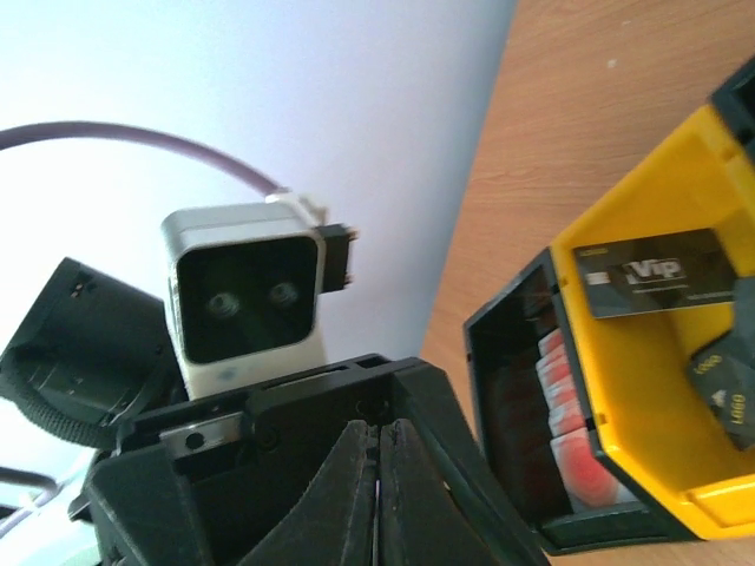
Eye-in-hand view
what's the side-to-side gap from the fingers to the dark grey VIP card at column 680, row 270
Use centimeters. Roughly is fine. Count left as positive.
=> -18
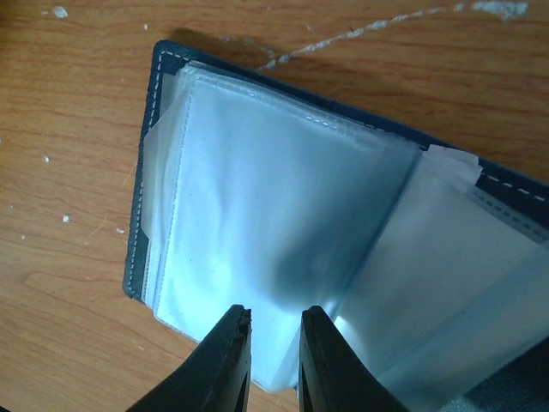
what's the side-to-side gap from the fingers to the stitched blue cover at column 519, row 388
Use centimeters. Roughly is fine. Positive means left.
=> -6
